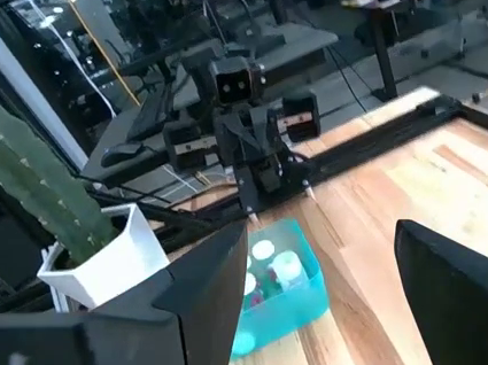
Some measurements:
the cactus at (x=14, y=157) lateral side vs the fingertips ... left
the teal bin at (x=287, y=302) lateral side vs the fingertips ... left
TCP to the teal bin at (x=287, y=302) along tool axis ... 22.8 centimeters
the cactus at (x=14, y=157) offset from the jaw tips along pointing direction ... 30.0 centimeters
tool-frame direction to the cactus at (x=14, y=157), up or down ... down
